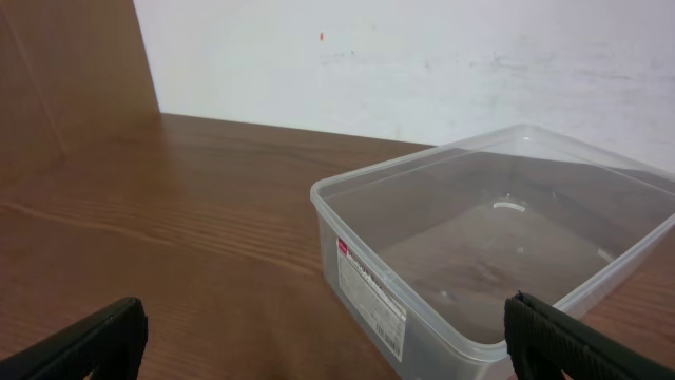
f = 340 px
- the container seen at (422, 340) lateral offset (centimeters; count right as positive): 4.9
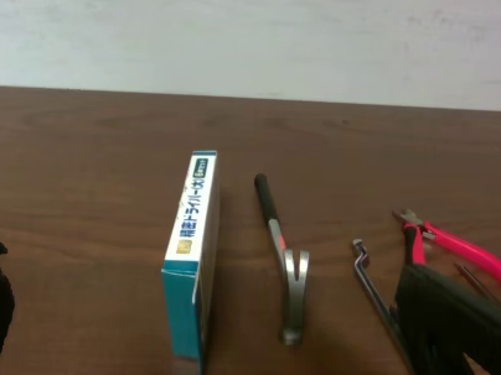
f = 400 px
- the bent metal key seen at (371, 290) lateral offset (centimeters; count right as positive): 13.1
